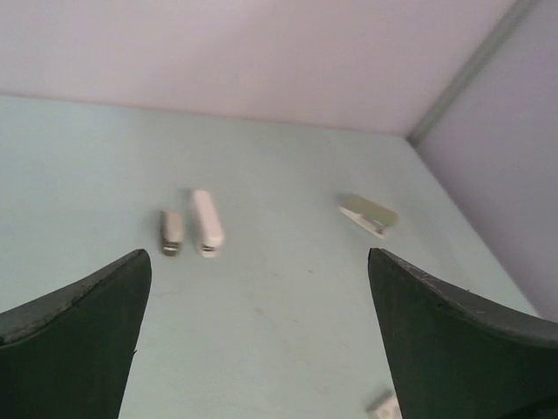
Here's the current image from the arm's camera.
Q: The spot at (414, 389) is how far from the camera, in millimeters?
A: 106 mm
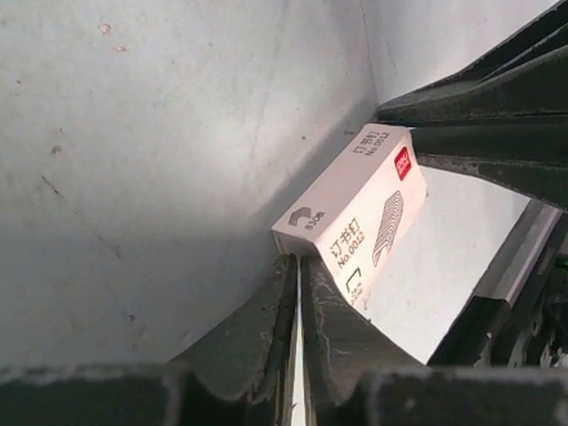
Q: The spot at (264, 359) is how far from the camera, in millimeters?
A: 81 mm
